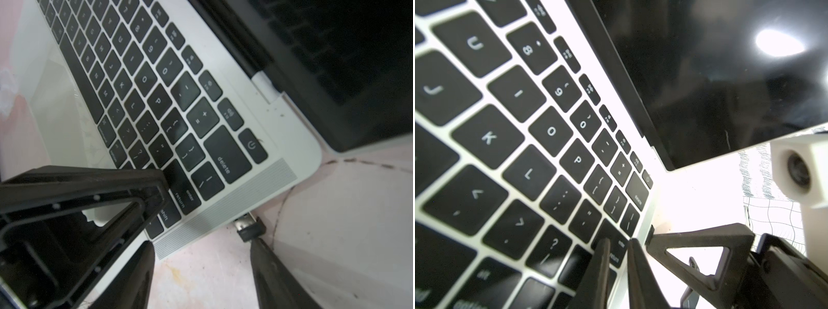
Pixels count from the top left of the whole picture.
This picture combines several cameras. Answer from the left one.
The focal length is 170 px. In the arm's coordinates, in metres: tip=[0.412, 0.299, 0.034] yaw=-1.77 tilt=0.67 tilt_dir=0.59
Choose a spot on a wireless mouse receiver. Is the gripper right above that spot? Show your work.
Wireless mouse receiver: pixel (250, 226)
Where the gripper would land: (215, 235)
Gap right in the image ≈ 0.024 m
Gap up in the image ≈ 0.013 m
Image right, in the arm's axes = (cos(yaw), sin(yaw)) = (cos(-1.77), sin(-1.77)) = (-0.198, -0.980)
Image up, in the arm's axes = (-sin(yaw), cos(yaw)) = (0.980, -0.198)
Move = gap right × image right + gap up × image up = 0.024 × (-0.198, -0.980) + 0.013 × (0.980, -0.198) = (0.008, -0.026) m
Goal = tip + move = (0.412, 0.299) + (0.008, -0.026) = (0.420, 0.273) m
Length of the move = √(0.008² + (-0.026)²) = 0.027 m
Lined up (within 0.02 m)? 0.027 ≥ 0.02, so no
